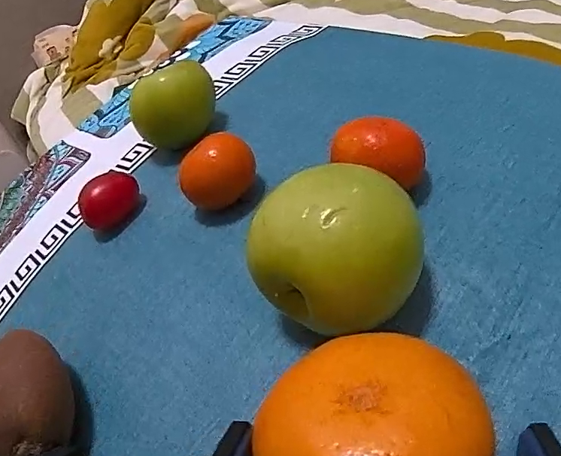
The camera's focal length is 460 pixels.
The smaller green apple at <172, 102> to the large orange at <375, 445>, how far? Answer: Approximately 0.214 meters.
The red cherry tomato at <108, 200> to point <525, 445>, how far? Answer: Approximately 0.214 meters.
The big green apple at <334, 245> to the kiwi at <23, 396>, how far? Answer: Approximately 0.121 meters.
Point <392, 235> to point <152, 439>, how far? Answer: Approximately 0.108 meters.
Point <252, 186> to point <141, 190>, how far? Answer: Approximately 0.075 meters.
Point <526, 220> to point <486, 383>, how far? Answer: Approximately 0.071 meters.
